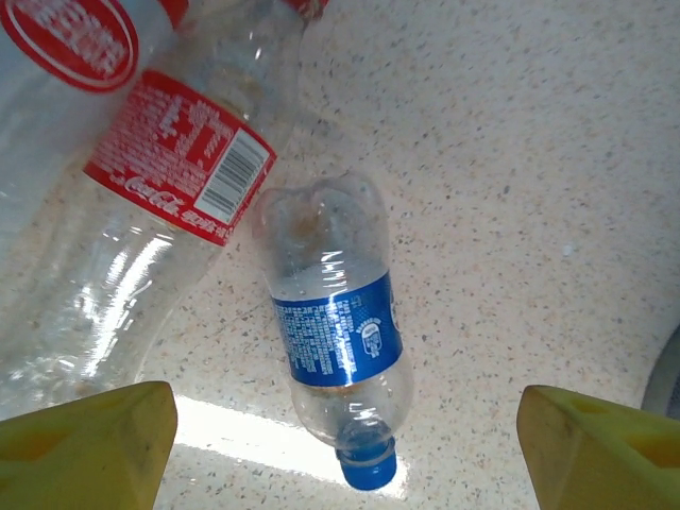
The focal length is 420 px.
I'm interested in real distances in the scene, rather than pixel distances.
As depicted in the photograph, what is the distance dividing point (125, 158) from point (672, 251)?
14.13 inches

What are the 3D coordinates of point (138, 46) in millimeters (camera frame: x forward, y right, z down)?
(156, -77, -80)

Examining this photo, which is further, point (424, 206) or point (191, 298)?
point (424, 206)

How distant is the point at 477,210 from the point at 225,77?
16.3 centimetres

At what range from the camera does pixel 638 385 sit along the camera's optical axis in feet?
1.004

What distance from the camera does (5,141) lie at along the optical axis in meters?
0.146

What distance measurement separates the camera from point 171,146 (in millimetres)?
145

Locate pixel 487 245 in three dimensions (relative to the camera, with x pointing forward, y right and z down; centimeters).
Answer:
(25.7, 9.2, -0.5)

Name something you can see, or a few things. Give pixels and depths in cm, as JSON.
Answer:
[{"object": "blue bottle", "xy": [338, 335], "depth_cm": 17.8}, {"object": "table", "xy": [510, 159], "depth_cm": 25.5}]

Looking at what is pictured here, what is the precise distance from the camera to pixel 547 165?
26.4 cm

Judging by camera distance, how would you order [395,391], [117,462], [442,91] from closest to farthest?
[117,462] < [395,391] < [442,91]

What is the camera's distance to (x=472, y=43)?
24.0 centimetres

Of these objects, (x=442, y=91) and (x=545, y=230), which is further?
(x=545, y=230)

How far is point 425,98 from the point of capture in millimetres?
236

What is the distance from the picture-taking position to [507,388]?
272 mm

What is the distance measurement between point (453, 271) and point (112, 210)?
7.28 inches

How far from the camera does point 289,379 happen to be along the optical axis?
0.230m

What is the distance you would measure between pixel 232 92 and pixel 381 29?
10.9cm
